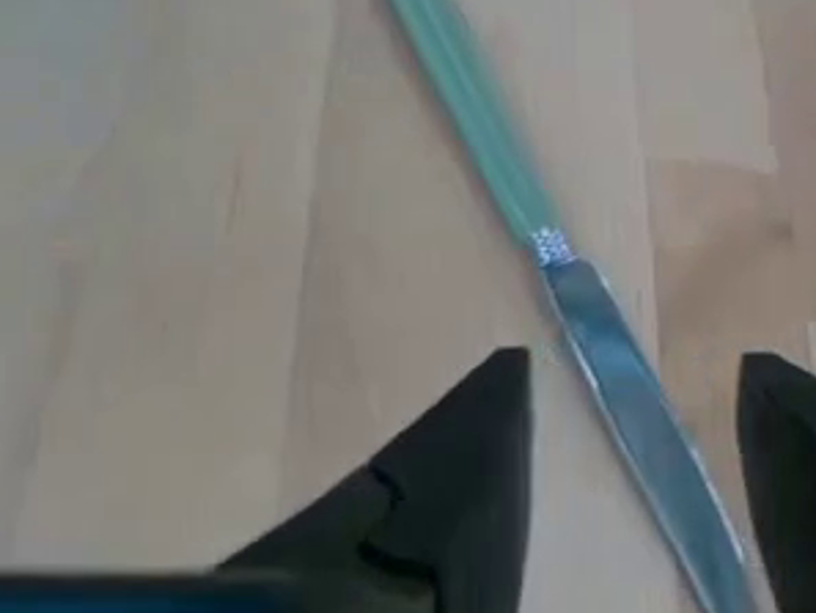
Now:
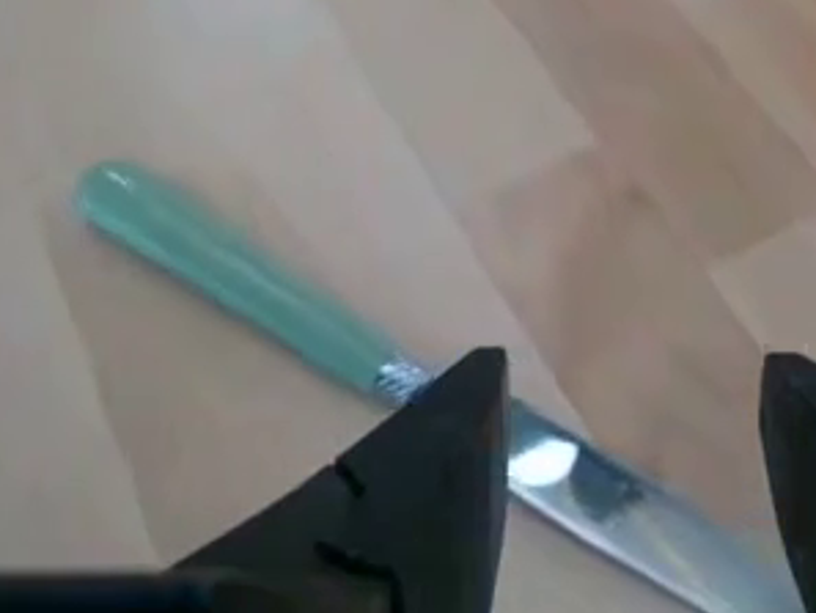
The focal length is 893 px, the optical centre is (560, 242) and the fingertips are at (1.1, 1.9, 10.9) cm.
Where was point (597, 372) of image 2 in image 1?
[689, 340]
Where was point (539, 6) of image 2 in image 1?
[786, 50]
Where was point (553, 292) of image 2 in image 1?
[689, 262]
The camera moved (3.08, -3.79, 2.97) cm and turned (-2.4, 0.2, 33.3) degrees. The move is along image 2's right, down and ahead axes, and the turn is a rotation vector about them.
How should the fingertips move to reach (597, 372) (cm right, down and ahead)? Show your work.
Same point in image 1: (689, 340)
Lens distortion: small
Without the rotation = (689, 340) rotated by (2.4, -0.2, -33.3) degrees = (708, 219)
Parallax in y = 219 - 372 = -153 px
Pixels from centre = 219 - 242 = -23 px
Depth = (focal length × move down - pixels from centre × move ahead) / parallax = (893 × (-3.79) - (-23) × 2.97) / (-153) = (-3384.47 - (-68.31)) / (-153) = -3316.16 / (-153) = 21.7 cm
Right of the camera = (x - centre x) × depth / focal length = (597 - 560) × 21.7 / 893 = 0.9 cm
Down from the camera = (y - centre y) × depth / focal length = (372 - 242) × 21.7 / 893 = 3.2 cm
From the fingertips = (right, down, depth) - fingertips = (0.9, 3.2, 21.7) - (1.1, 1.9, 10.9) = (-0.2, 1.3, 10.8) cm
Between the fingers? no
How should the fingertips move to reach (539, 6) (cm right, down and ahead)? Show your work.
Same point in image 1: (786, 50)
Lens distortion: small
Without the rotation = (786, 50) rotated by (2.4, -0.2, -33.3) degrees = (631, -81)
Parallax in x = 631 - 539 = 92 px
Pixels from centre = 631 - 560 = 71 px
Depth = (focal length × move right - pixels from centre × move ahead) / parallax = (893 × 3.08 - 71 × 2.97) / 92 = (2750.44 - 210.87) / 92 = 2539.57 / 92 = 27.6 cm
Right of the camera = (x - centre x) × depth / focal length = (539 - 560) × 27.6 / 893 = -0.6 cm
Down from the camera = (y - centre y) × depth / focal length = (6 - 242) × 27.6 / 893 = -7.3 cm
From the fingertips = (right, down, depth) - fingertips = (-0.6, -7.3, 27.6) - (1.1, 1.9, 10.9) = (-1.7, -9.2, 16.7) cm
Between the fingers? no
